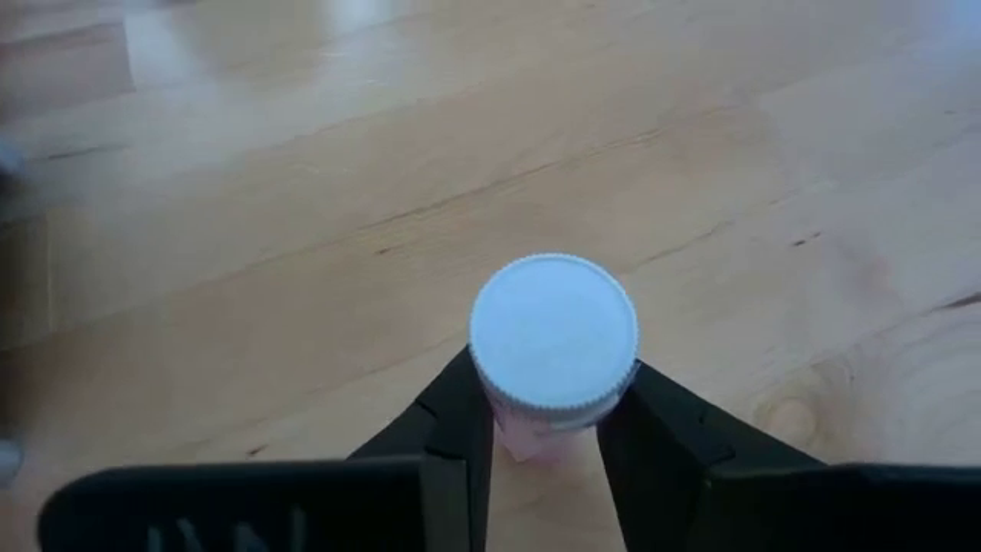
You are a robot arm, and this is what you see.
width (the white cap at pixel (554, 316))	2.7 centimetres
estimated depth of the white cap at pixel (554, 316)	7.9 centimetres
